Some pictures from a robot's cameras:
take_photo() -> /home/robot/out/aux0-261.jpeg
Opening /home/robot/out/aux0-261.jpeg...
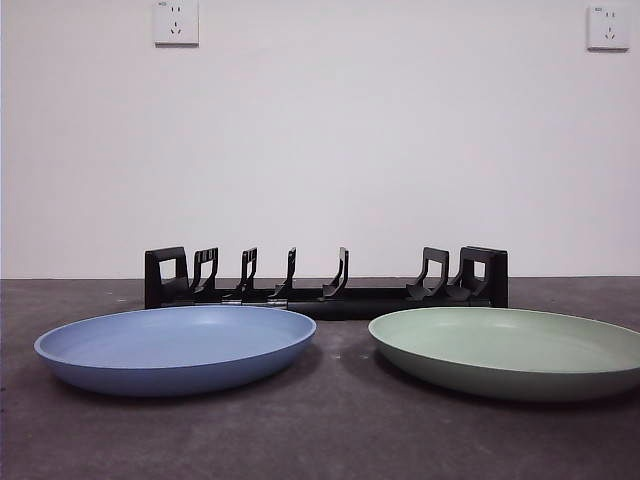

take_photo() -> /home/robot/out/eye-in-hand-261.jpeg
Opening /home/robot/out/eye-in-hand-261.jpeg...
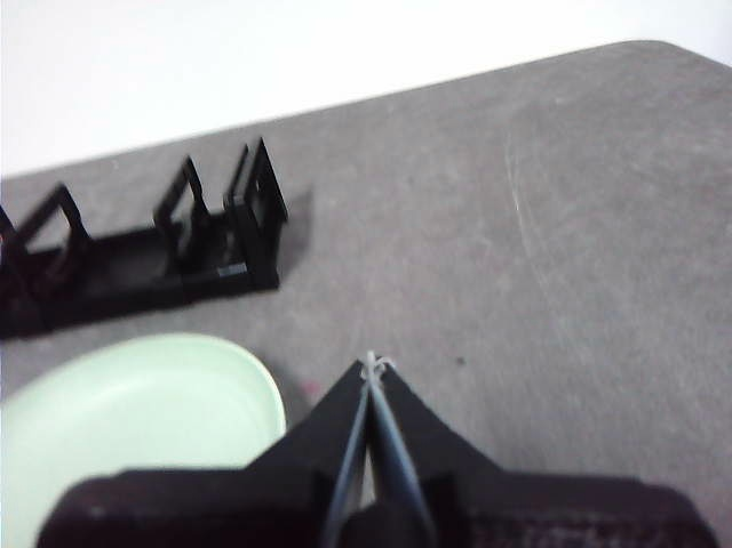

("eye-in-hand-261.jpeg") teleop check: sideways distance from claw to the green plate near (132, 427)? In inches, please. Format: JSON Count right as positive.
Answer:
{"right_in": -5.6}
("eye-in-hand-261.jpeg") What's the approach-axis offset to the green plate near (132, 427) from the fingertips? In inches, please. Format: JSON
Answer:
{"value_in": 5.4}
